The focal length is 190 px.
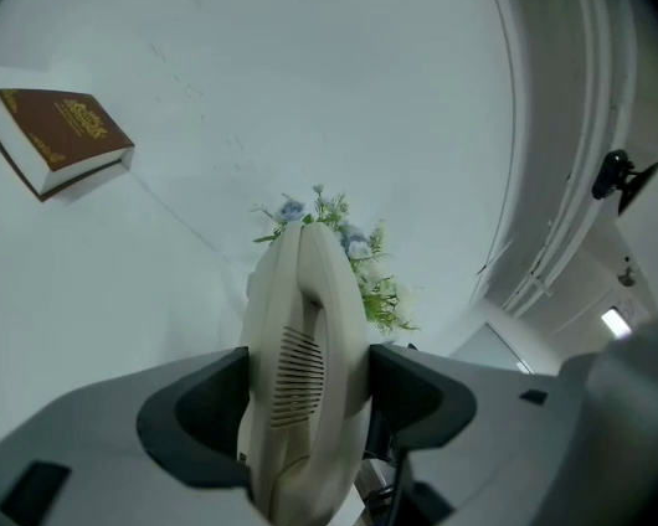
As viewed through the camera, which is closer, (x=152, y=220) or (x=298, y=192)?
(x=152, y=220)

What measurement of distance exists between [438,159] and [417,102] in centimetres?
20.4

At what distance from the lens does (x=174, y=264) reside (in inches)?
9.71

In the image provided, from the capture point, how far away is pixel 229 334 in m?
0.28

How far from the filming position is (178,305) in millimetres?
216

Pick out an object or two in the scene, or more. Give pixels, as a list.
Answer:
- handset (299, 344)

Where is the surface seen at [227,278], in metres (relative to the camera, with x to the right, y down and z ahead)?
(-0.222, 0.036, 0.377)

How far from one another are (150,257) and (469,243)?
1.34 m

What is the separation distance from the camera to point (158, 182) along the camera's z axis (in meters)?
0.26

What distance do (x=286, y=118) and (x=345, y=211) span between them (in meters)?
0.22

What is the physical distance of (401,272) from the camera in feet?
2.66

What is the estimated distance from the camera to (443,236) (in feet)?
2.60

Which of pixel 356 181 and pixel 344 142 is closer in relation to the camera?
pixel 344 142

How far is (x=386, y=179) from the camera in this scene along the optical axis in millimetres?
490

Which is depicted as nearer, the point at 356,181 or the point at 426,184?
the point at 356,181

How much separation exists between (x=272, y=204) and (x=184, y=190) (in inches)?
7.50

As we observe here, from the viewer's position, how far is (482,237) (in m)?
1.02

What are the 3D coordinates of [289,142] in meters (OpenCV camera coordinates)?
(-0.075, -0.247, 0.332)
